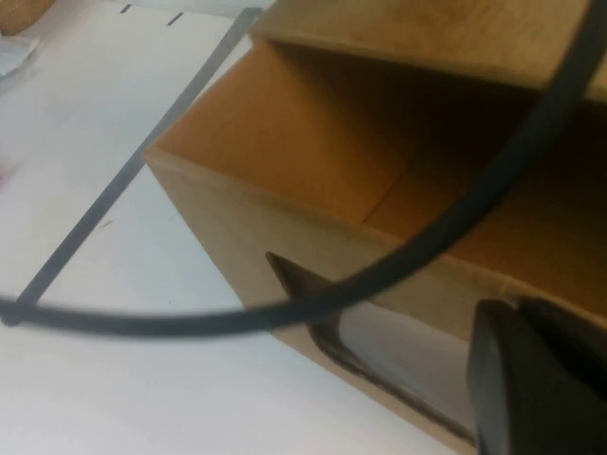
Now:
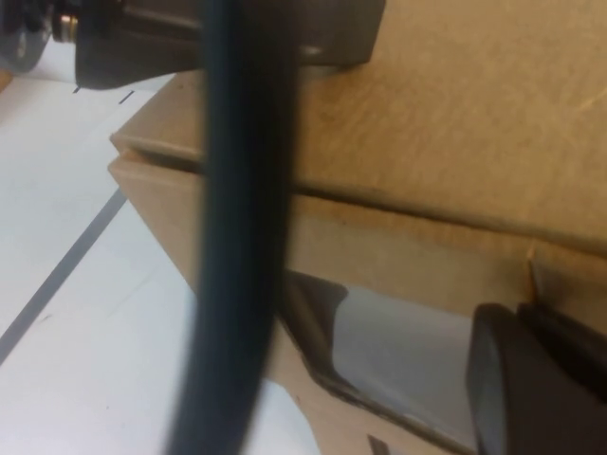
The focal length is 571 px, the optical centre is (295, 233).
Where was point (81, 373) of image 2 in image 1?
[145, 272]
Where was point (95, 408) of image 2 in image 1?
[160, 302]
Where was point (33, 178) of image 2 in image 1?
[88, 95]
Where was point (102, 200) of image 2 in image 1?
[157, 118]
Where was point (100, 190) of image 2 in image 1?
[154, 108]
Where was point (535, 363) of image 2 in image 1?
on the gripper
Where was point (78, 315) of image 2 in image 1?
[139, 221]
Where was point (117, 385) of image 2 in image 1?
[179, 283]
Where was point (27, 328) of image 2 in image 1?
[93, 231]
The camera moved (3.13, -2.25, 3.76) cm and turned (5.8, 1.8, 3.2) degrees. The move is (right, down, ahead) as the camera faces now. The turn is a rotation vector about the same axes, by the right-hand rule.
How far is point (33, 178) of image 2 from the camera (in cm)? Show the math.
In image 1: (88, 95)
Lens distortion: small
Without the rotation = (88, 95) rotated by (-5.8, -1.8, -3.2) degrees = (66, 166)
Parallax in x = 66 - 33 = 33 px
Pixels from centre = 66 - 295 = -229 px
Depth = (focal length · move right - pixels from centre · move ahead) / parallax = (571 · 3.13 - (-229) · 3.76) / 33 = (1787.23 - (-861.04)) / 33 = 2648.27 / 33 = 80.3 cm
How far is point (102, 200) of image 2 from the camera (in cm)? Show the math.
In image 1: (157, 118)
Lens distortion: small
Without the rotation = (157, 118) rotated by (-5.8, -1.8, -3.2) degrees = (135, 185)
Parallax in x = 135 - 102 = 33 px
Pixels from centre = 135 - 295 = -160 px
Depth = (focal length · move right - pixels from centre · move ahead) / parallax = (571 · 3.13 - (-160) · 3.76) / 33 = (1787.23 - (-601.6)) / 33 = 2388.83 / 33 = 72.4 cm
